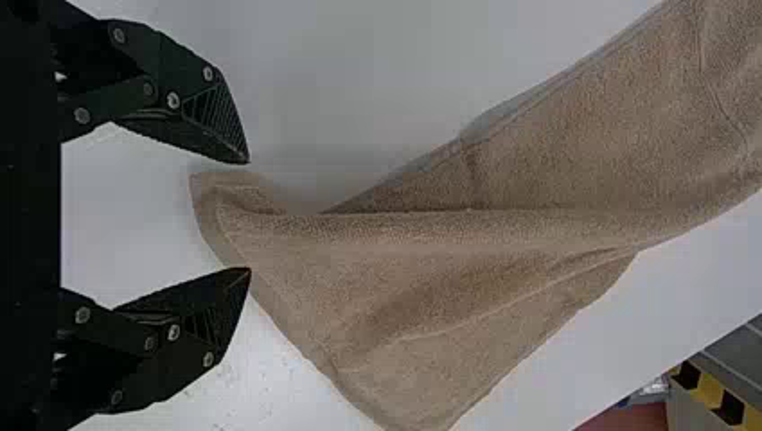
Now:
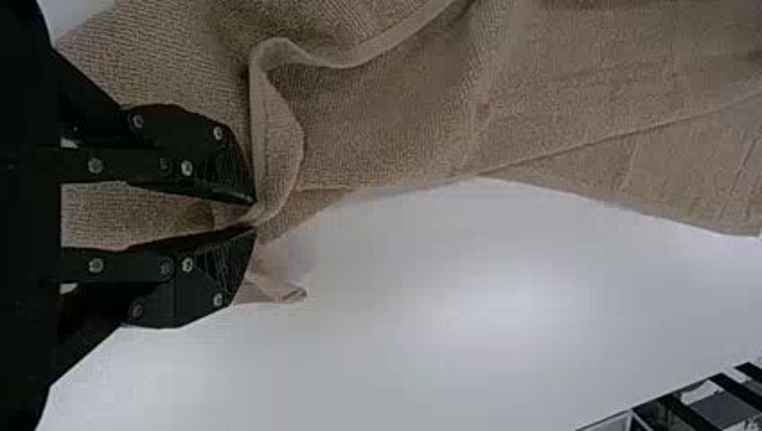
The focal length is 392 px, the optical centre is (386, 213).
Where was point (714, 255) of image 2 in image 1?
out of view
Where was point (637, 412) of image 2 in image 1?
out of view
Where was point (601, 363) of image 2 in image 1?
out of view
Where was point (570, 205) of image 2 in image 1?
out of view
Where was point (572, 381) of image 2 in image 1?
out of view
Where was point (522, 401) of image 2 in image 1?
out of view
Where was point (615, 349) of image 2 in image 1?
out of view
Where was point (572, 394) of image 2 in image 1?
out of view
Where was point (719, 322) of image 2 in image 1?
out of view
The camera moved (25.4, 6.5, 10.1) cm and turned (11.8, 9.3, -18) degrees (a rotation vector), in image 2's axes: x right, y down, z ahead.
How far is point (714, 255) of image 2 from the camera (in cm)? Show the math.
Match in image 1: out of view, so can't triangulate
Estimated depth ≈ 39.7 cm
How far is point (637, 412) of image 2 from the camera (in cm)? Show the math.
Match in image 1: out of view, so can't triangulate
Estimated depth ≈ 184.4 cm
